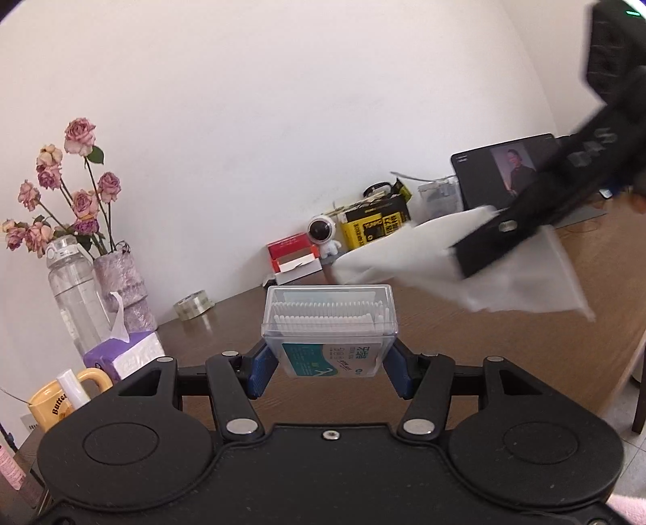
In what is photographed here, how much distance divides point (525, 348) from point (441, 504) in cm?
22.1

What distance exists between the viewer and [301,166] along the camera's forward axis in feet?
2.646

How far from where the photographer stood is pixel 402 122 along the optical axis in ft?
2.851

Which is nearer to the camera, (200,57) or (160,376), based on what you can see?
(160,376)

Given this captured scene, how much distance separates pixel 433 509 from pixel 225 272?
80.6 centimetres

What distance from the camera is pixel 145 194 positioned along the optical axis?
699 mm

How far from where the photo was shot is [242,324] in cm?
52.1

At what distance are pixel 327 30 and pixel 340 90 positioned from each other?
0.246 m

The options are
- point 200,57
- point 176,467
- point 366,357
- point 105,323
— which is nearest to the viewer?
point 176,467

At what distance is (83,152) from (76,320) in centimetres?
33.5

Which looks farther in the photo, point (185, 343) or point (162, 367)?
point (185, 343)

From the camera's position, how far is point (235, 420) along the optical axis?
0.209 ft

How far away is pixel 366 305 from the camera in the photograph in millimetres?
125

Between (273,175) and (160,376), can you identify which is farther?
(273,175)

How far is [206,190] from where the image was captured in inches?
29.36

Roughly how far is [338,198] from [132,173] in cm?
60.5

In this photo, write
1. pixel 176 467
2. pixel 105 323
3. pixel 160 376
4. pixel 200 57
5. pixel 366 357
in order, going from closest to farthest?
pixel 176 467
pixel 160 376
pixel 366 357
pixel 105 323
pixel 200 57

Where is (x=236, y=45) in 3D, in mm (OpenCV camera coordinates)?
(-288, -678, 706)

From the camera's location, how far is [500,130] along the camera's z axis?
0.972 metres

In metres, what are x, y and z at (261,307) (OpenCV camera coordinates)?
(-0.141, 0.084, 0.599)

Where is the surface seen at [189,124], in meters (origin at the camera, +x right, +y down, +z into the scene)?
(-0.396, -0.396, 0.710)

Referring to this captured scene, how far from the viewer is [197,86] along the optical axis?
69.8 centimetres

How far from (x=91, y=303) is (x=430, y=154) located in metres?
1.011
